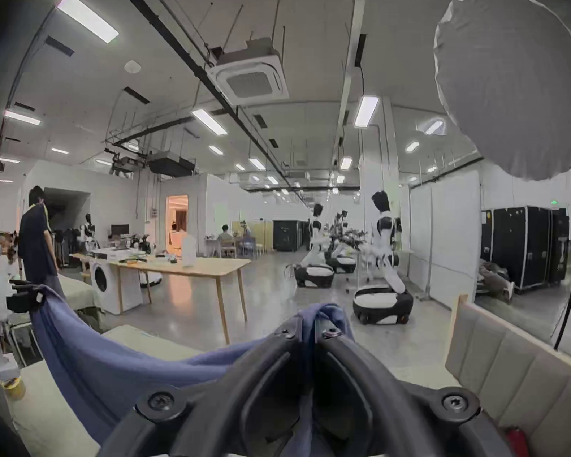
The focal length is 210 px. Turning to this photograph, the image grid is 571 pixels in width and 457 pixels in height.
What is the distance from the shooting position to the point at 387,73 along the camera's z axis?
3799mm

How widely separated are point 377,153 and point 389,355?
17.494ft

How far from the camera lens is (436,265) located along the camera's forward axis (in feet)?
7.810

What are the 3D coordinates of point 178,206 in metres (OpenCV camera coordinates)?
(-4.108, -0.851, 7.250)

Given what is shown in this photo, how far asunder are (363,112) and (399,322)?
3.710 metres

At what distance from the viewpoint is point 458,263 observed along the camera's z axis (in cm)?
187.5

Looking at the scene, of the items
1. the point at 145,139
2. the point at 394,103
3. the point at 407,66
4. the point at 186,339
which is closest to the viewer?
the point at 186,339

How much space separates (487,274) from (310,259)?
309.6 cm

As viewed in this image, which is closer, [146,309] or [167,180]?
[146,309]

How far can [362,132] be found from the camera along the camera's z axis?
17.584ft

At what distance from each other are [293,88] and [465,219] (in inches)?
212.51

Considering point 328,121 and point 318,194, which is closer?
point 328,121

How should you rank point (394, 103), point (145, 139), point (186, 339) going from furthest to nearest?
point (145, 139)
point (394, 103)
point (186, 339)

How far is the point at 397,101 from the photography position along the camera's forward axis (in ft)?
15.906

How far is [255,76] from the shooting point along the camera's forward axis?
2.385 m

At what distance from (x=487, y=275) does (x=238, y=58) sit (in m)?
4.738

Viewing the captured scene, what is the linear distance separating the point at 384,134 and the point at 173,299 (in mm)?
6521

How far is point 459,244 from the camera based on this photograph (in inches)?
73.95

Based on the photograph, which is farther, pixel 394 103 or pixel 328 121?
pixel 328 121

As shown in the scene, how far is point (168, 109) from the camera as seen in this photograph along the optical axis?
17.610 ft

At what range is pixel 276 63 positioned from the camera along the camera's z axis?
2.139 meters

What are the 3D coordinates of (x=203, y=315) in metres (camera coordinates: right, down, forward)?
(-1.138, 1.158, 2.494)

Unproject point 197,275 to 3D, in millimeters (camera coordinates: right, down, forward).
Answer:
(-804, 414, 1722)
